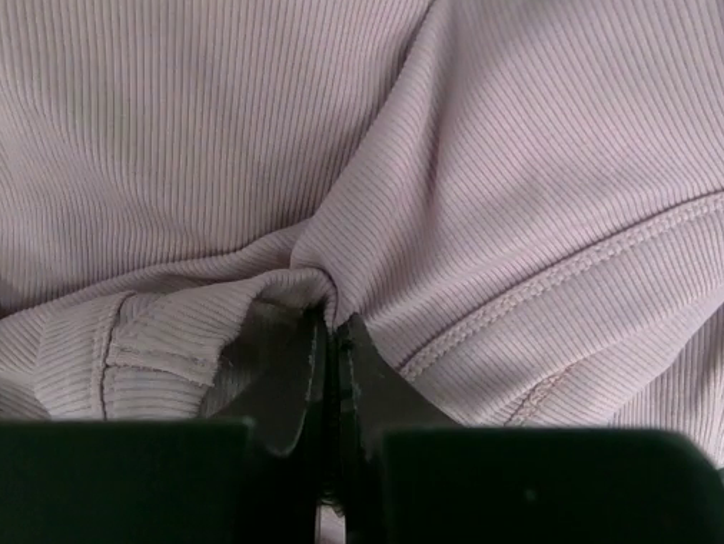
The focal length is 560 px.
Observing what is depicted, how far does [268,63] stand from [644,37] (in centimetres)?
8.1

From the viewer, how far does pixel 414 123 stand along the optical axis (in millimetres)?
129

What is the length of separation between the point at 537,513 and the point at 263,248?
12.0 centimetres

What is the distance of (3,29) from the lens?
4.65 inches

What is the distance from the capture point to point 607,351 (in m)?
0.144

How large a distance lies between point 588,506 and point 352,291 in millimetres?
109

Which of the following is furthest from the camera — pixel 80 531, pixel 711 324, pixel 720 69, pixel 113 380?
pixel 711 324

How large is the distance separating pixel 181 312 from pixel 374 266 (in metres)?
0.049

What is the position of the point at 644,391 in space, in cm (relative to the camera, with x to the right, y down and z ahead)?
(8.3, 3.5, 16.6)

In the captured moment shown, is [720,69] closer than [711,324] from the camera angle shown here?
Yes

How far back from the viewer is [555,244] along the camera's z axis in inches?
5.25

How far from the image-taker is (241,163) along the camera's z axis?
139 mm

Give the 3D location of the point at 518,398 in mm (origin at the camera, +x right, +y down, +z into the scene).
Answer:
(41, 33, 147)

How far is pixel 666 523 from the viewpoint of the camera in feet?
0.104

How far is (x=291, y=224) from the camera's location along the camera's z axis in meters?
0.148

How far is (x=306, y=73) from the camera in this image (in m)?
0.130

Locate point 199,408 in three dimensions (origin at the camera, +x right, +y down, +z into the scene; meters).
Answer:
(-0.039, 0.032, 0.132)

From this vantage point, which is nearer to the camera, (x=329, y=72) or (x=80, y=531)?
(x=80, y=531)

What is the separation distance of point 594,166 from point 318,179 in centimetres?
6.6

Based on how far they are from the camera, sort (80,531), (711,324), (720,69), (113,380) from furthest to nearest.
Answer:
(711,324) → (113,380) → (720,69) → (80,531)

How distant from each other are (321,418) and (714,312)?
0.132 meters

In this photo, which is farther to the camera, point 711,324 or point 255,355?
point 711,324

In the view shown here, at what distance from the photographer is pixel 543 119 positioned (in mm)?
121
